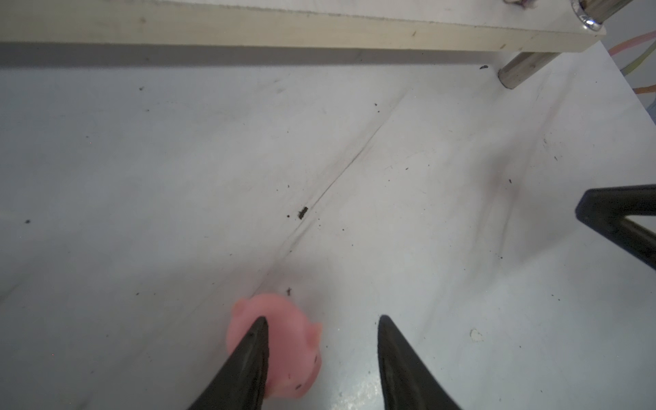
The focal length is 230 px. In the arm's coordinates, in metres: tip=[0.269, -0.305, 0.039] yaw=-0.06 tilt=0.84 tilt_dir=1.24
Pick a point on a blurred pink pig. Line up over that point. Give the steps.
Blurred pink pig: at (284, 341)
Going straight down, the gripper lands at: (305, 321)
Offset right in the image ≈ -0.014 m
Offset up in the image ≈ -0.004 m
Image right, in the arm's axes = (cos(yaw), sin(yaw)) = (cos(-0.06), sin(-0.06)) = (0.998, -0.060)
Image up, in the arm's axes = (-sin(yaw), cos(yaw)) = (0.060, 0.998)
Move = offset right × image right + offset up × image up = -0.014 × (0.998, -0.060) + (-0.004) × (0.060, 0.998) = (-0.014, -0.003) m
Target = tip + move = (0.269, -0.305) + (-0.014, -0.003) = (0.255, -0.308) m
Length of the move = √((-0.014)² + (-0.003)²) = 0.014 m
Lined up before the move (within 0.02 m)? 0.014 < 0.02, so yes
